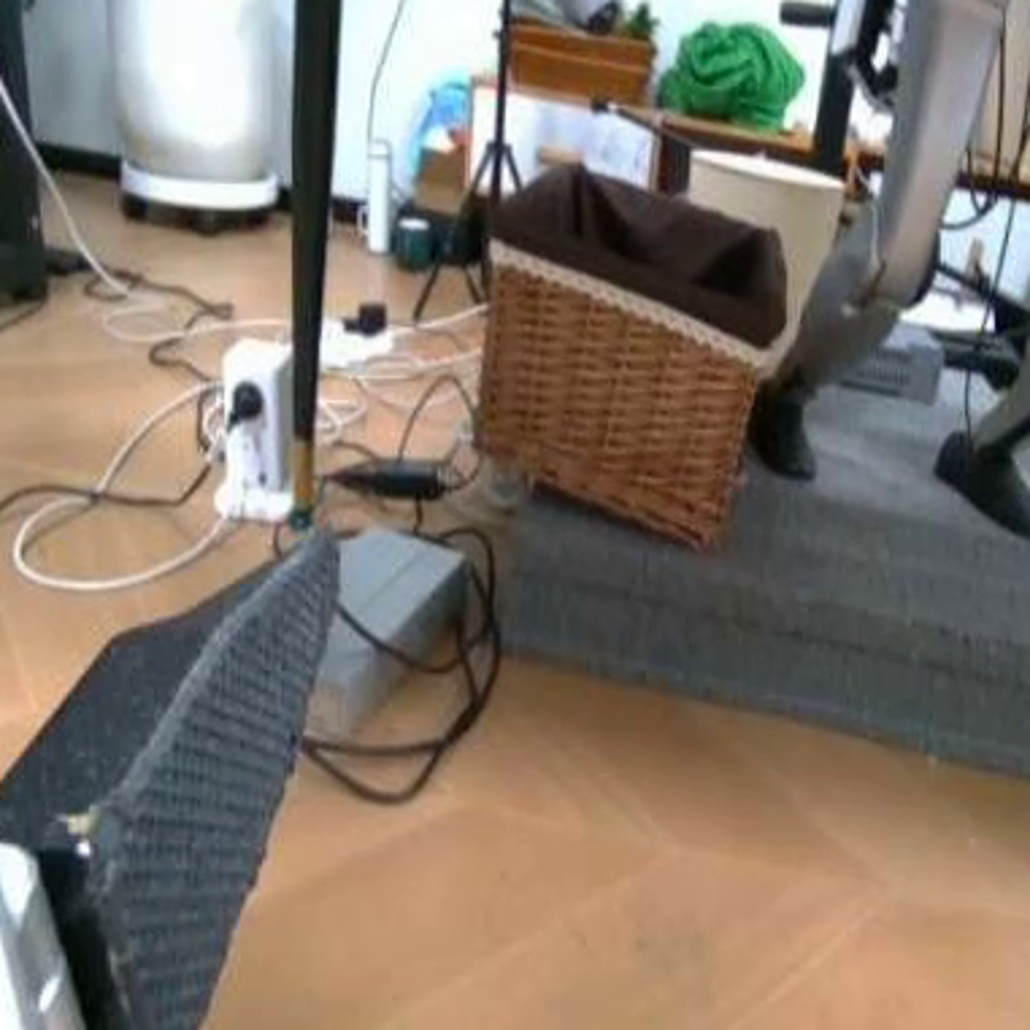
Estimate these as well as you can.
[request] Give me the longest visible dimension of the wicker basket seen at (620, 398).
[reply] 0.29 m
[request] What's the distance from my viewpoint to the wicker basket seen at (620, 398)?
[reply] 0.94 m
